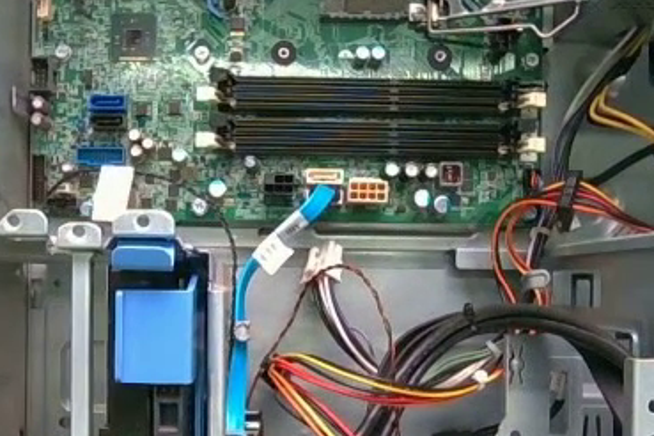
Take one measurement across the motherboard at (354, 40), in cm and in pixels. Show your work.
Actual span ~ 24.2 cm
Edge pixels: (33, 35), (542, 44)
Apparent span = sqrt((542 - 33)**2 + (44 - 35)**2) = 509 px
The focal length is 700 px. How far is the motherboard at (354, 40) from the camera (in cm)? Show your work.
Depth = focal length * actual span / apparent span = 700 * 24.2 / 509 = 33.3 cm
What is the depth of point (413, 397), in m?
0.279
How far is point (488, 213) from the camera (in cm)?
33.5
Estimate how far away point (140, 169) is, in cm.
33.2
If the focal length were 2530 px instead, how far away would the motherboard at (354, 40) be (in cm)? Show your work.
Depth = focal length * actual span / apparent span = 2530 * 24.2 / 509 = 120.3 cm
